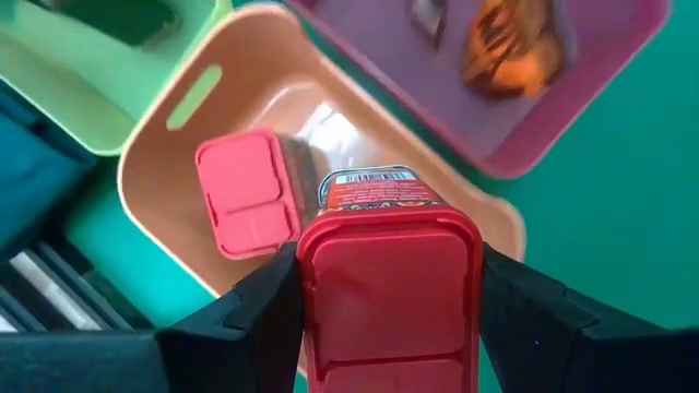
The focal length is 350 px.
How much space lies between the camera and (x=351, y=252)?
0.084 m

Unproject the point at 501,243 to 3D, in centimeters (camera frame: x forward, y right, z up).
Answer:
(19.1, 8.0, -2.4)

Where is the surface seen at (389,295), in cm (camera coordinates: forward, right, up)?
(8.6, 0.9, -2.3)

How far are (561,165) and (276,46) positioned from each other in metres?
0.213

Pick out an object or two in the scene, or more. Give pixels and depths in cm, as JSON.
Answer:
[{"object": "pink-red block", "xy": [388, 289], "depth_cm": 8.6}]

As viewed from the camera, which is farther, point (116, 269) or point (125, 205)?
point (116, 269)

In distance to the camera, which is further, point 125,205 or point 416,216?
point 125,205

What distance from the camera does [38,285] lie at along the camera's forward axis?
0.273 m

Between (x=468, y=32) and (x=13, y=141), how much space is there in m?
0.307

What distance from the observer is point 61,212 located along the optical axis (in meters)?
0.277

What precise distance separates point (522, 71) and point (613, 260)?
15.7cm

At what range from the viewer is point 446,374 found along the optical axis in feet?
0.304

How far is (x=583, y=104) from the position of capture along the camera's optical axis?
188 millimetres

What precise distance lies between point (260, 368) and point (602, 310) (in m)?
0.063

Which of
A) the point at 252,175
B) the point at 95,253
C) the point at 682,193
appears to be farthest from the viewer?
the point at 95,253

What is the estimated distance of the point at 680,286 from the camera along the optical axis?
10.12 inches

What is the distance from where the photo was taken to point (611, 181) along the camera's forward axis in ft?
0.831

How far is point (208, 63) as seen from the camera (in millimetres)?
196
